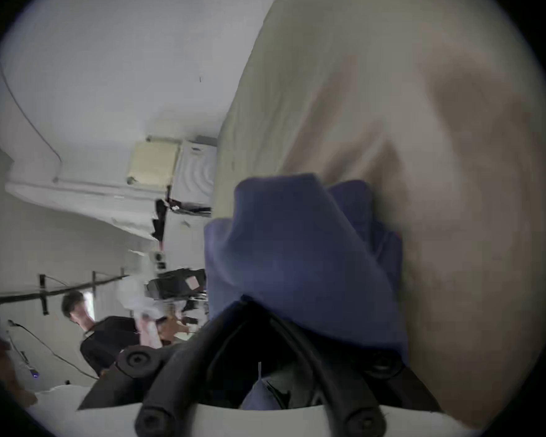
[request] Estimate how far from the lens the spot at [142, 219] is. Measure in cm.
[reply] Looks like 209.7 centimetres.
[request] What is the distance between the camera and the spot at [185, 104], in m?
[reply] 1.054 metres, roughly.
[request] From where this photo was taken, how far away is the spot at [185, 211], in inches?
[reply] 50.3 inches from the camera.
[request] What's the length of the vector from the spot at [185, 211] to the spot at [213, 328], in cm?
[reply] Approximately 138.7 centimetres.
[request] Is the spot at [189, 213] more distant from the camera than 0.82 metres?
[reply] yes
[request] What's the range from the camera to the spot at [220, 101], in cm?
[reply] The depth is 107.9 centimetres.
